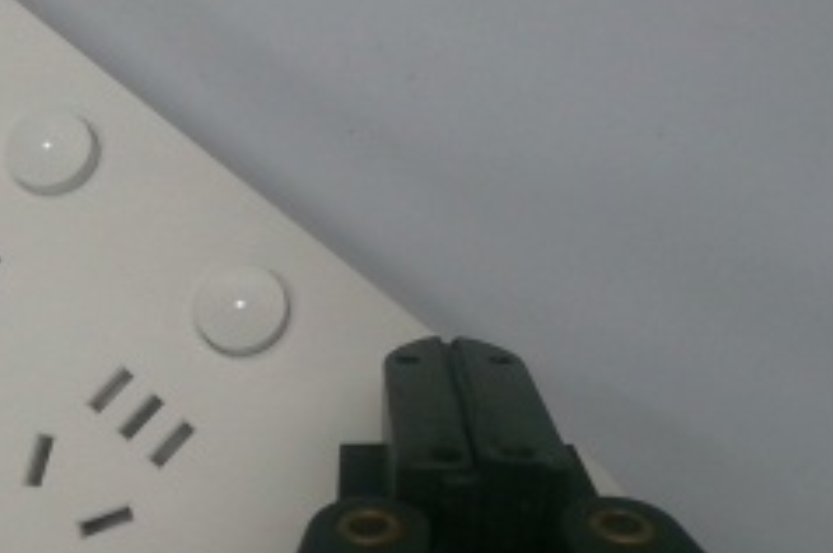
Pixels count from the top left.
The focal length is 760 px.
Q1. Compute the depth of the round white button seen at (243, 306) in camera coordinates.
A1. The depth of the round white button seen at (243, 306) is 4.6 in.

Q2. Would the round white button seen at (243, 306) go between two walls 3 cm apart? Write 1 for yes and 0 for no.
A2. 1

